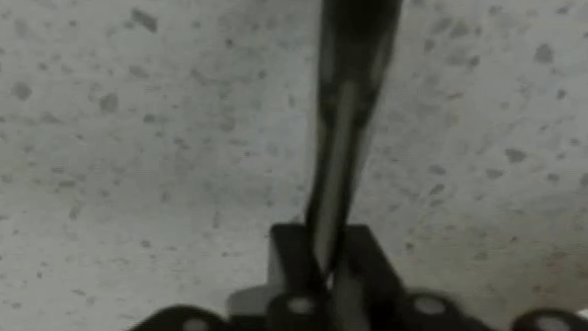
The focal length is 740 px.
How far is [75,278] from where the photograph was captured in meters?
0.201

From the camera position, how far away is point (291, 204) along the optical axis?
0.178 meters

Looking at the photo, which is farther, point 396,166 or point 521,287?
point 521,287

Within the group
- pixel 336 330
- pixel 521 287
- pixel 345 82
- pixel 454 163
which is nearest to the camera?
pixel 336 330

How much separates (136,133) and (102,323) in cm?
8.6

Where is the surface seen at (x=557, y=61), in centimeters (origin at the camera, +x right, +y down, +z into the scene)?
(4.8, -1.9, 14.7)

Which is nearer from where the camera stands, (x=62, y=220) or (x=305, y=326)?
(x=305, y=326)

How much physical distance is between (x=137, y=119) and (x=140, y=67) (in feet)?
0.048

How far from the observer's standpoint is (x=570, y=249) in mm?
191

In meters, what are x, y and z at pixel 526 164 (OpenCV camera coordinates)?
(0.049, 0.000, 0.168)

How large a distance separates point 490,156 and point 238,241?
0.063 metres

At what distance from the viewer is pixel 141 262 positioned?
0.641 feet

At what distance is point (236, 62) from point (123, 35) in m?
0.022

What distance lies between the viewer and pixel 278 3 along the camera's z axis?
135 millimetres

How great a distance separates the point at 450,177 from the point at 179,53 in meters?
0.067

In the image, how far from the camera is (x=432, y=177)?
0.560 ft

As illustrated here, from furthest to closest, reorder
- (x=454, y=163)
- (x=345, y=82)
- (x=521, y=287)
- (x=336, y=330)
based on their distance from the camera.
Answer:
(x=521, y=287) → (x=454, y=163) → (x=345, y=82) → (x=336, y=330)

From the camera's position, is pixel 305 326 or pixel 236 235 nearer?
pixel 305 326

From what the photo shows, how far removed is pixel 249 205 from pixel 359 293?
0.152 feet

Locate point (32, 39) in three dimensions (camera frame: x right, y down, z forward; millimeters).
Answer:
(-51, -25, 139)

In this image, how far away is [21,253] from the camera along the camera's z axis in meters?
0.192

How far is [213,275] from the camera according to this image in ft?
0.657

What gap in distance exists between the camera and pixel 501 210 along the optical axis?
0.588 ft
